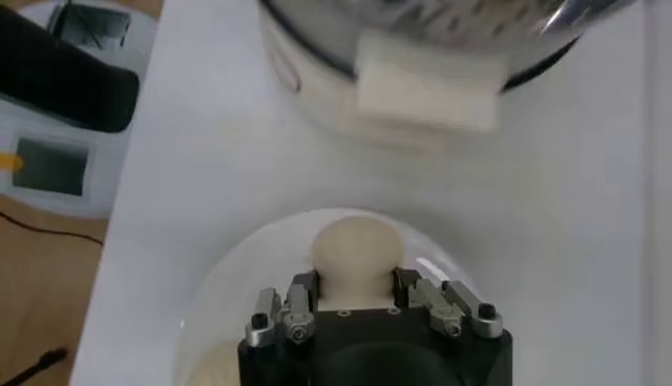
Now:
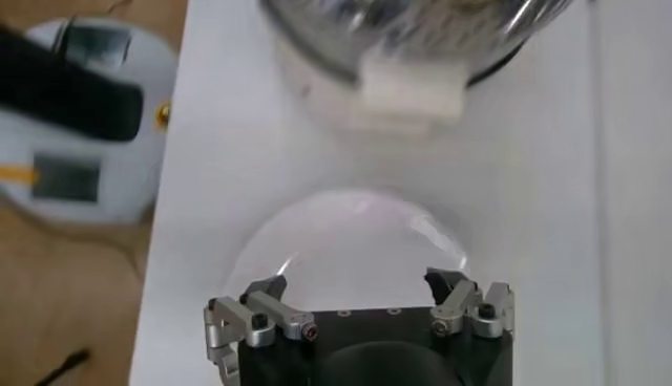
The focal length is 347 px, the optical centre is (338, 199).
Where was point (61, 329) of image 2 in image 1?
[38, 326]
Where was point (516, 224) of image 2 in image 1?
[541, 259]
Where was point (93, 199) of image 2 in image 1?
[79, 192]
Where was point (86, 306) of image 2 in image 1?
[67, 303]
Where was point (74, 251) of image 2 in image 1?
[58, 243]
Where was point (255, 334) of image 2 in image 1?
on the gripper
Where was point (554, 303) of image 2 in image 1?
[583, 357]
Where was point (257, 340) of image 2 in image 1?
on the gripper
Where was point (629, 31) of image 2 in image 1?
out of view
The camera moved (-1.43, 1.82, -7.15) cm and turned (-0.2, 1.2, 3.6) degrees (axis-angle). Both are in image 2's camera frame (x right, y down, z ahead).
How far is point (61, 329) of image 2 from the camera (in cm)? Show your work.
Same point in image 1: (38, 326)
Lens distortion: small
Without the rotation = (38, 326) rotated by (0.2, -1.2, -3.6) degrees = (34, 346)
Parallax in x = 34 - 61 = -27 px
Pixels from centre = 34 - 338 = -304 px
Depth = (focal length * move right - pixels from centre * move ahead) / parallax = (347 * (-1.43) - (-304) * (-7.15)) / (-27) = (-496.21 - 2173.6) / (-27) = -2669.81 / (-27) = 98.9 cm
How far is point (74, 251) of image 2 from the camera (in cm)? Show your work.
Same point in image 1: (58, 243)
Lens distortion: small
Without the rotation = (58, 243) rotated by (0.2, -1.2, -3.6) degrees = (49, 261)
Parallax in x = 49 - 74 = -25 px
Pixels from centre = 49 - 338 = -289 px
Depth = (focal length * move right - pixels from centre * move ahead) / parallax = (347 * (-1.43) - (-289) * (-7.15)) / (-25) = (-496.21 - 2066.35) / (-25) = -2562.56 / (-25) = 102.5 cm
